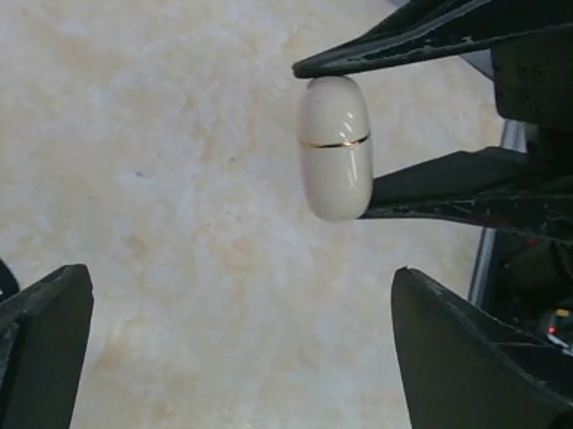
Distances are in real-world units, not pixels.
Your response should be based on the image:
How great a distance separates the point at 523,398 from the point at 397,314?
65 mm

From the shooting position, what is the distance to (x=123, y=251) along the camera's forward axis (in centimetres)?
43.4

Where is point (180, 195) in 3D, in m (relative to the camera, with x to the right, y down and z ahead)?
(-0.081, -0.014, 0.476)

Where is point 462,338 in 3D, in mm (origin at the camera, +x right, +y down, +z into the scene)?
(28, 20, 104)

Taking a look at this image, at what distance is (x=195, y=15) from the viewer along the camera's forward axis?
56.0cm

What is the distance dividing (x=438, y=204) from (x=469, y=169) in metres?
0.028

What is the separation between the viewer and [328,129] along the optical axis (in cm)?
19.0

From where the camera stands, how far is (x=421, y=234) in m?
0.590

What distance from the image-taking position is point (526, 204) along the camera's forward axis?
0.200 metres

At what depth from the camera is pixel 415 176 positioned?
0.759ft

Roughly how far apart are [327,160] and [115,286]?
271 mm

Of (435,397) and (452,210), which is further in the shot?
(452,210)

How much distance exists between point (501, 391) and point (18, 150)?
0.405 metres

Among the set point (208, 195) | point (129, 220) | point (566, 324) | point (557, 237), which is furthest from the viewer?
point (566, 324)

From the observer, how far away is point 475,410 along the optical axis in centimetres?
9.7

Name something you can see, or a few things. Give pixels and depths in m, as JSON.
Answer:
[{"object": "charging case", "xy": [334, 167], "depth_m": 0.191}]

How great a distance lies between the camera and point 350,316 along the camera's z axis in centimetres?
51.1

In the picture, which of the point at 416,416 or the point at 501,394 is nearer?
the point at 501,394
